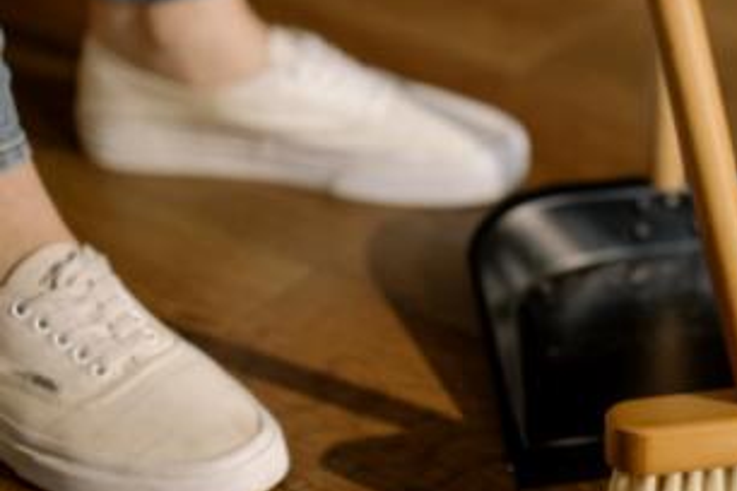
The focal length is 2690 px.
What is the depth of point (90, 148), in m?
1.654
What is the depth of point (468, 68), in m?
1.786
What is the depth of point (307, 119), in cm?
163.2
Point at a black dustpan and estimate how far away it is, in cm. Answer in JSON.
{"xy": [658, 309], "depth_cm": 153.3}
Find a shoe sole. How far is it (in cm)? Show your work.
Pixel: (278, 167)
Opposite edges: (80, 138), (499, 196)
Apparent size = √((499 - 80)² + (196 - 138)²) = 423 px
Real size ≈ 25.8 cm
Distance from the camera = focal length × real size / apparent size = 2690 × 25.8 / 423 = 164.1 cm
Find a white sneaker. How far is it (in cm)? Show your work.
Pixel: (304, 128)
Opposite edges: (78, 104), (526, 152)
Apparent size = √((526 - 78)² + (152 - 104)²) = 451 px
Real size ≈ 27.4 cm
Distance from the camera = focal length × real size / apparent size = 2690 × 27.4 / 451 = 163.4 cm
